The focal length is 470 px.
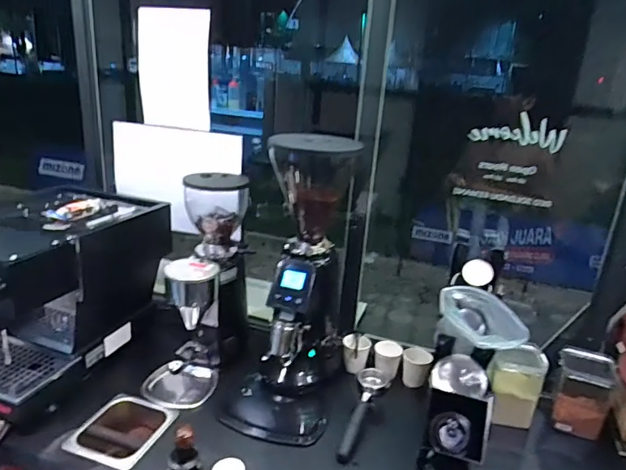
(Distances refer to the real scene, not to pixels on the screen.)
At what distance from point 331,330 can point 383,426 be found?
0.814 feet

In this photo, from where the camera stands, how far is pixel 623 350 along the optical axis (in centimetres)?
102.2

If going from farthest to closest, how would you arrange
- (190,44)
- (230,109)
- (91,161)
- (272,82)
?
(230,109) → (272,82) → (91,161) → (190,44)

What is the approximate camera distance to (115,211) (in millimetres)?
1207

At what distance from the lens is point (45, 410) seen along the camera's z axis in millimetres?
999

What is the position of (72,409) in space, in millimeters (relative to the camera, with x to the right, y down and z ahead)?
(-540, 393, 1051)

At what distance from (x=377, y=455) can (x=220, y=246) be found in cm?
58.8

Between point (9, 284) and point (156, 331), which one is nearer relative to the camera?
point (9, 284)

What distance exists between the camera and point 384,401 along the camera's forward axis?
111.5cm

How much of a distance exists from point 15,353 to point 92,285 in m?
0.21

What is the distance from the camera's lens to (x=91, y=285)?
3.326 ft

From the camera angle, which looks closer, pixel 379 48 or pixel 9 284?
pixel 9 284

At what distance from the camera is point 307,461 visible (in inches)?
37.29

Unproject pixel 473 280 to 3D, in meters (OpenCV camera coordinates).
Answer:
(0.312, 0.089, 0.905)

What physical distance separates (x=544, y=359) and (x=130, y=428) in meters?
0.91

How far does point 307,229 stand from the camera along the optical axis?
106.4 centimetres

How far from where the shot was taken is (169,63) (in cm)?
123.3

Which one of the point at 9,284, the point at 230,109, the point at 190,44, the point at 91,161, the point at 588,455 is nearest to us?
the point at 9,284

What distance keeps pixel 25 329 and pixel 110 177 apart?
52.4 cm

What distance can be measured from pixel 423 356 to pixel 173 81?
95.9 centimetres

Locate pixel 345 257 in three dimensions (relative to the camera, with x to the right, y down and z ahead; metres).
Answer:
(0.085, 0.059, 1.247)

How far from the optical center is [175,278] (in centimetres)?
103.5

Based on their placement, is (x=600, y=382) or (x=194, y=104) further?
(x=194, y=104)
